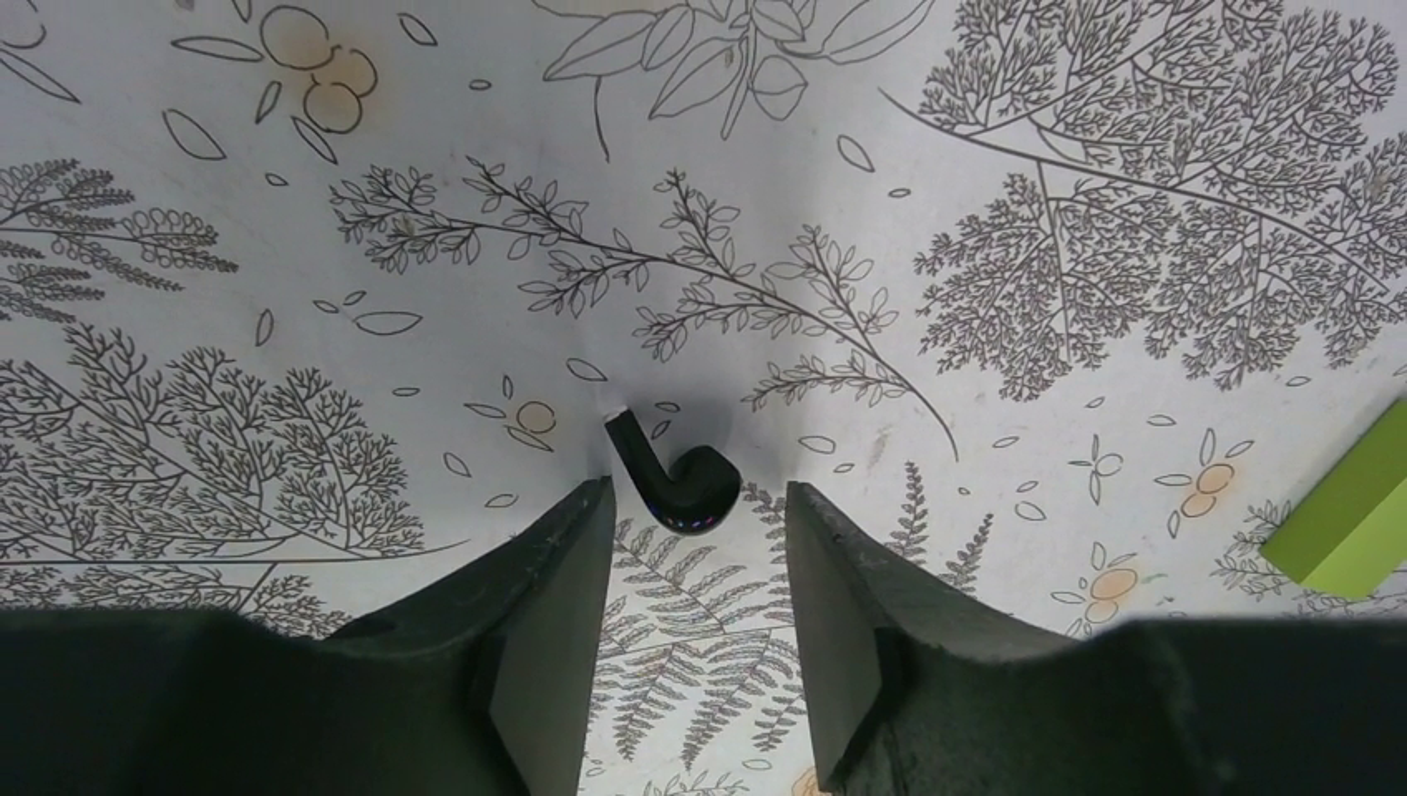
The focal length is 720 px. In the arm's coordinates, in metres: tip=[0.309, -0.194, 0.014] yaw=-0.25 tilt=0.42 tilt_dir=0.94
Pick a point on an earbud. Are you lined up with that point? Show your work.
Earbud: pixel (691, 496)
Where the gripper would land: (696, 495)
Error right in the image ≈ -0.002 m
Error up in the image ≈ 0.003 m
Image right, in the arm's axes = (cos(yaw), sin(yaw)) = (cos(-0.25), sin(-0.25)) = (0.969, -0.247)
Image up, in the arm's axes = (-sin(yaw), cos(yaw)) = (0.247, 0.969)
Move = error right * image right + error up * image up = -0.002 * (0.969, -0.247) + 0.003 * (0.247, 0.969) = (-0.001, 0.003) m
New position = tip + move = (0.309, -0.194) + (-0.001, 0.003) = (0.308, -0.191) m
Distance to move = sqrt((-0.001)^2 + 0.003^2) = 0.003 m
Lined up (within 0.02 m)? 0.003 < 0.02, so yes
